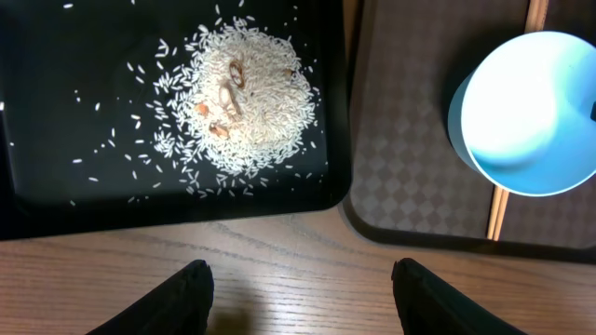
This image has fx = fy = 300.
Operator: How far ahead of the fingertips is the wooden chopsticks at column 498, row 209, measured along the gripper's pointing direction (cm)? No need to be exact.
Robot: 17 cm.
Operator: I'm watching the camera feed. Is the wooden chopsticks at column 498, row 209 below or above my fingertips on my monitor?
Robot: Above.
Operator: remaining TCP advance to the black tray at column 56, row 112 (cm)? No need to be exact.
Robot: 16 cm.
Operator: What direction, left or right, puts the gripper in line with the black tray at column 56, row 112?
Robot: Left.
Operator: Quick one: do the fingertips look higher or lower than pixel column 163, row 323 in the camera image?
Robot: Higher.
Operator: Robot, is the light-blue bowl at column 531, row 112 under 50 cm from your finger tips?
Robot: Yes.
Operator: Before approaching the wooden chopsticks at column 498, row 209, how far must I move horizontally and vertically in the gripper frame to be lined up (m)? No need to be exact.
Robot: Right 0.19 m, then down 0.09 m.
